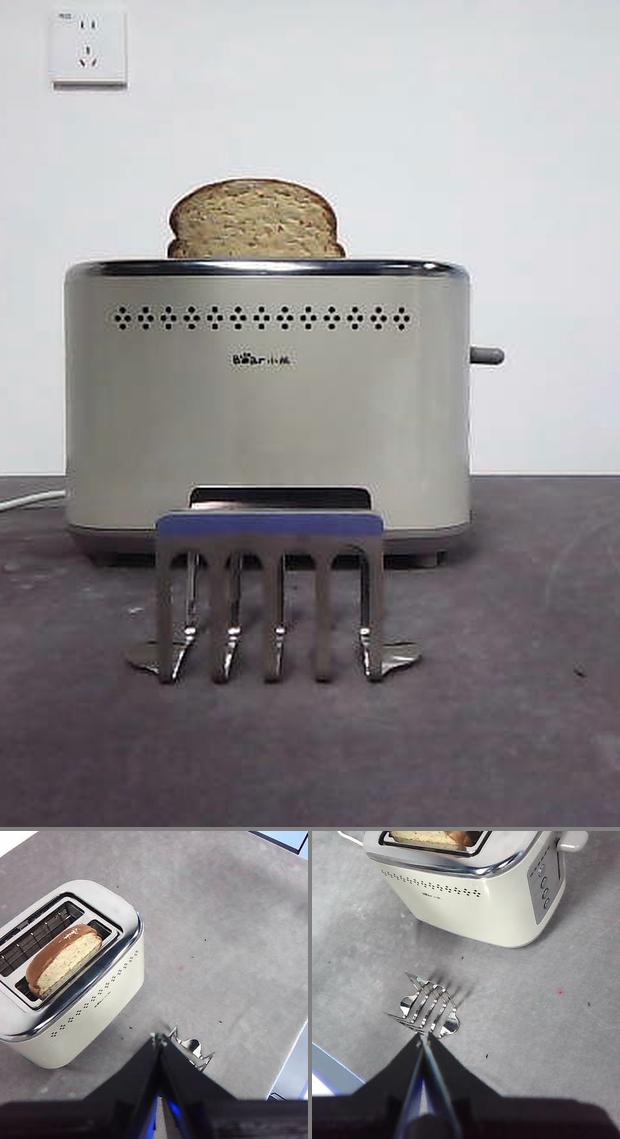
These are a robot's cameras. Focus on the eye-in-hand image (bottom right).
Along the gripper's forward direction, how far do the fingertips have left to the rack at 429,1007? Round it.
That'd be 32 cm.

